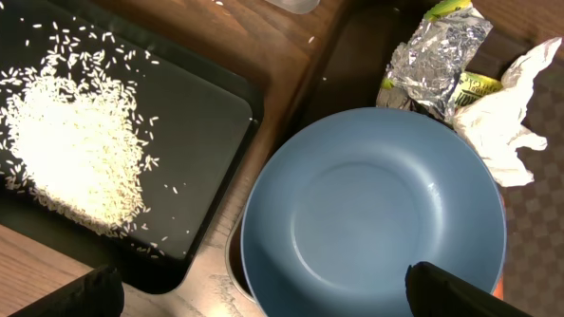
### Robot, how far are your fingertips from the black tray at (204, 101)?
20.6 cm

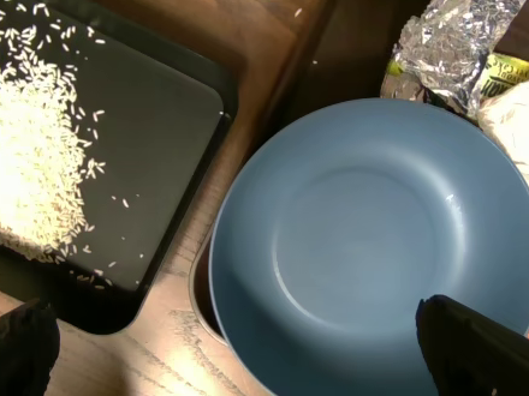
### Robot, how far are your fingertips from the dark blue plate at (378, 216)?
20.8 cm

